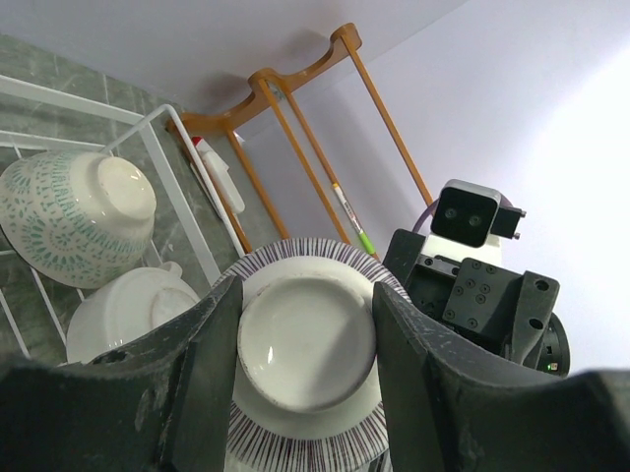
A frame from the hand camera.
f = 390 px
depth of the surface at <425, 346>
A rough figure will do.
The depth of the surface at <425, 346> is 8 cm.
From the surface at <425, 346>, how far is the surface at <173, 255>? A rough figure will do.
In the real scene, the surface at <425, 346> and the surface at <173, 255> are separated by 43 cm, point to point.
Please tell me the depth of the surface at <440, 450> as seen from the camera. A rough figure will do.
From the lens, the surface at <440, 450> is about 7 cm away.
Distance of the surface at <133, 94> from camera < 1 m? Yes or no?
yes
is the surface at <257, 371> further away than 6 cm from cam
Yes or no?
yes
